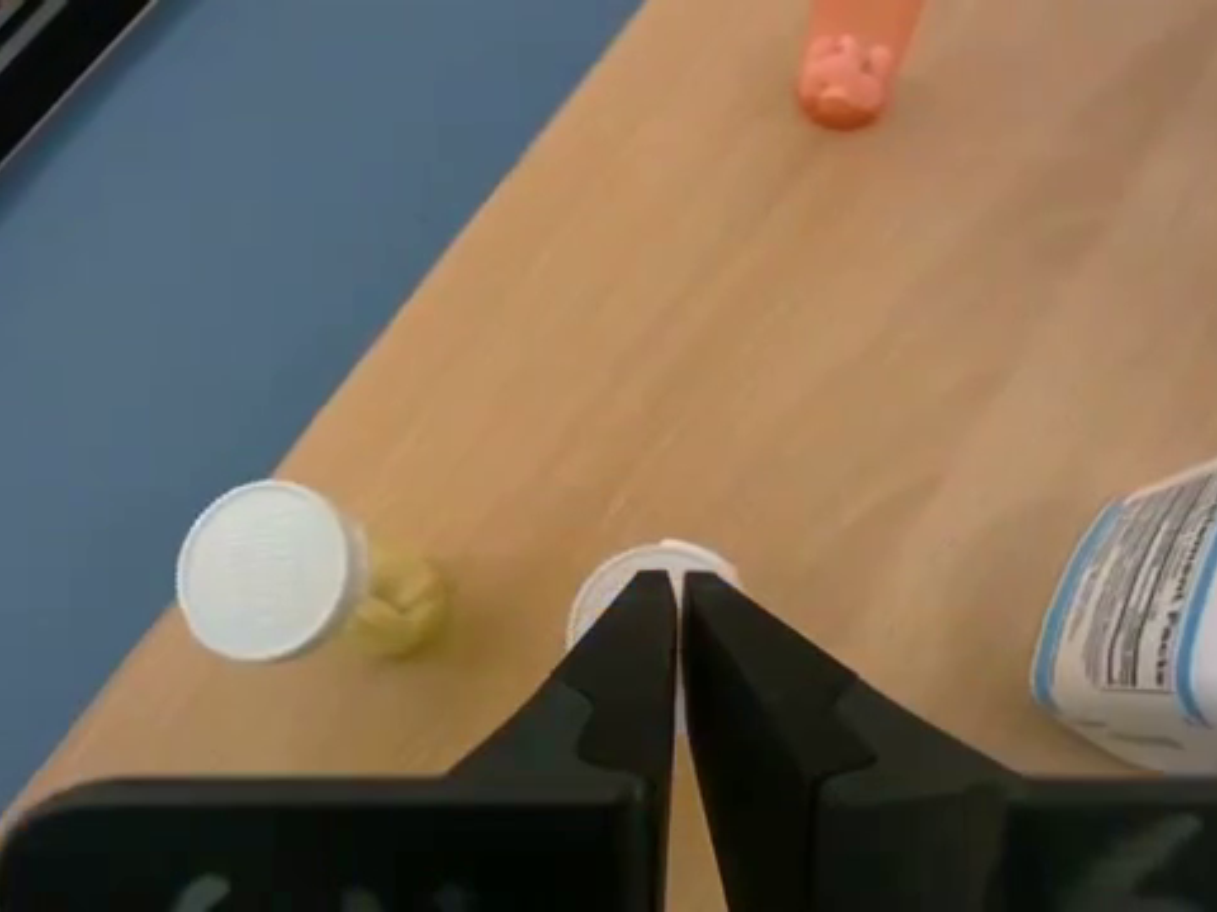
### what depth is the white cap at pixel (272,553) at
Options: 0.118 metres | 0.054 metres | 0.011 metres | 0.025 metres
0.118 metres

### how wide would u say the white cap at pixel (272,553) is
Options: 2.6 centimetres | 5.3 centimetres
2.6 centimetres

